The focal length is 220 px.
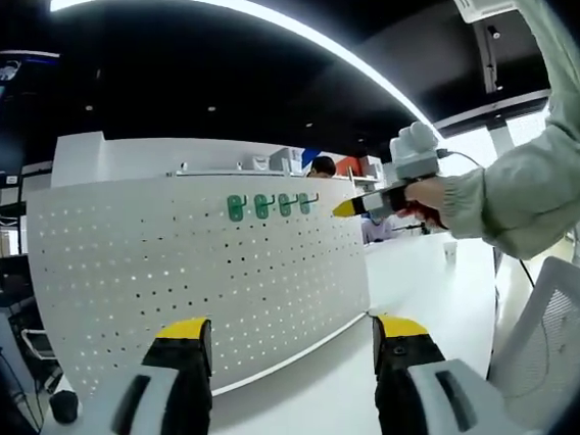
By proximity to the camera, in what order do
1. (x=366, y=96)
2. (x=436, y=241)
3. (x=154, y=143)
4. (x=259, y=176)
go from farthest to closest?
(x=366, y=96) → (x=154, y=143) → (x=436, y=241) → (x=259, y=176)

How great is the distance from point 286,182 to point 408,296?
1.652ft

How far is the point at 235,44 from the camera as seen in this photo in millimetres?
1598

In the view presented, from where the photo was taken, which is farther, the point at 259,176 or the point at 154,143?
the point at 154,143

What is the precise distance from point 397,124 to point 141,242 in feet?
15.797

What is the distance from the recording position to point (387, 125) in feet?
12.622

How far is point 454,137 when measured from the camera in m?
4.094

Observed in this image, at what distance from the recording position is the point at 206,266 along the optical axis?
0.305 metres

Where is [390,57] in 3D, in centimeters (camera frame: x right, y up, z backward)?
(130.4, 207.9, -201.0)

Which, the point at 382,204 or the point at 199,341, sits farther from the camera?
the point at 382,204

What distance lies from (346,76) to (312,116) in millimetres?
960

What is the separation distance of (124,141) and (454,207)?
3.209 metres

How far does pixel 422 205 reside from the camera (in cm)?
27.2

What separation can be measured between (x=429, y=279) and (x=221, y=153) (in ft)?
9.757

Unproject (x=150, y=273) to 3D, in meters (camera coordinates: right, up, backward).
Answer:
(-0.196, -0.078, -0.251)

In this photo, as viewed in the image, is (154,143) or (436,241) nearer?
(436,241)

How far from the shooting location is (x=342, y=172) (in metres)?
4.521

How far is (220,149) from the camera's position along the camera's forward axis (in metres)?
2.935

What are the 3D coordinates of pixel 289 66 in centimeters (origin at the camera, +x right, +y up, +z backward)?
(-0.7, 175.7, -208.4)

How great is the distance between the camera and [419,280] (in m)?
0.673

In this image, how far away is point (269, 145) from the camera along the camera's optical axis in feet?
11.417

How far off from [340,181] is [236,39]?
2.042m

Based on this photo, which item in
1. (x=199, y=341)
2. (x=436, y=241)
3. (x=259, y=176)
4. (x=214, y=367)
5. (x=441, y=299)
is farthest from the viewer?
(x=436, y=241)
